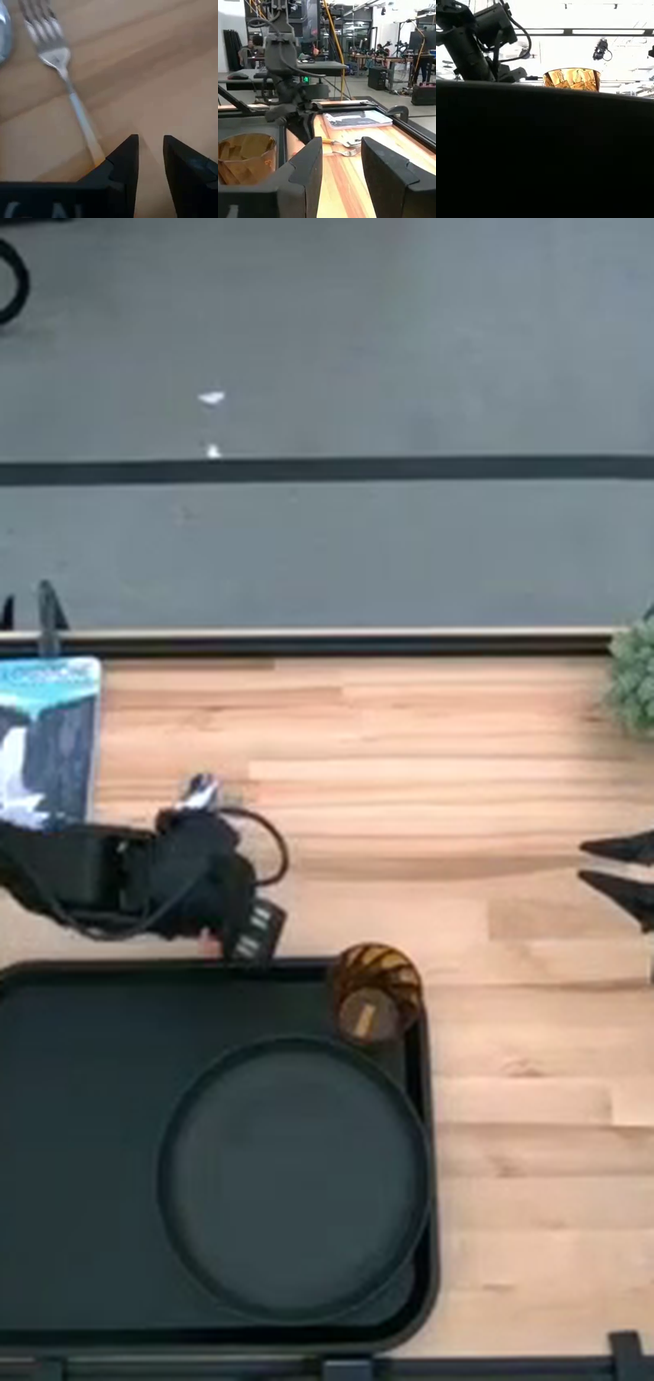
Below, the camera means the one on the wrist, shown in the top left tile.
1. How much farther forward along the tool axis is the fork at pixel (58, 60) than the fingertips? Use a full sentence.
The remaining forward travel before the fingers are even with the fork at pixel (58, 60) is 0.046 m.
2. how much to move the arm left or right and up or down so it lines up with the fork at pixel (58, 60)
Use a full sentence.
The in-plane displacement between the gripper axis and the fork at pixel (58, 60) amounts to 0.065 m left and 0.041 m up.
